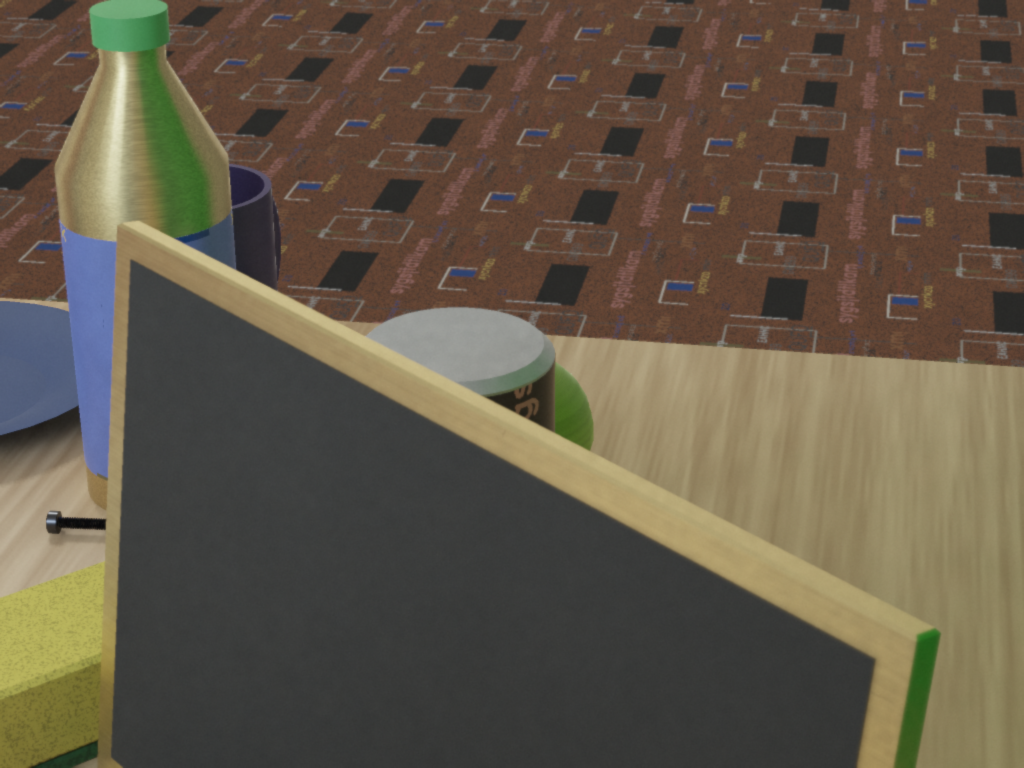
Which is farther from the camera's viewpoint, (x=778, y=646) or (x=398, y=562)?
(x=398, y=562)

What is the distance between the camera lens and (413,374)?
548 millimetres

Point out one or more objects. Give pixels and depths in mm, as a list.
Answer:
- bolt (71, 523): 876 mm

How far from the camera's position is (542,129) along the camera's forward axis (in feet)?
13.499

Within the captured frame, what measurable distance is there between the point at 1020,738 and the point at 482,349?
234 millimetres

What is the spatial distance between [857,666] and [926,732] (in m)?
0.317

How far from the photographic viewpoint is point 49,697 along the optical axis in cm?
71.5

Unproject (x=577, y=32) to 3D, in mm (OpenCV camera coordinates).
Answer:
(144, -775, 4712)

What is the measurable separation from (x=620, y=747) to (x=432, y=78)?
3978mm

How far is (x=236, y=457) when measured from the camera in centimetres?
61.6

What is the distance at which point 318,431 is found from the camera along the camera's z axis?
1.909 ft

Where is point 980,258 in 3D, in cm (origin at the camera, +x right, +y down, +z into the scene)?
(76.8, -20.6, 350.5)

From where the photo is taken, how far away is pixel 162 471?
0.648m

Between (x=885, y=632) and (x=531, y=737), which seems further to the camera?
(x=531, y=737)

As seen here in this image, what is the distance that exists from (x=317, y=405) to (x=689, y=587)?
142 mm

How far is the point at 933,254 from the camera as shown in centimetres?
352.2

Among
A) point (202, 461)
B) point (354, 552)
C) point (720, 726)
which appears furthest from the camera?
point (202, 461)

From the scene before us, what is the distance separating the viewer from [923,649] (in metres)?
0.436
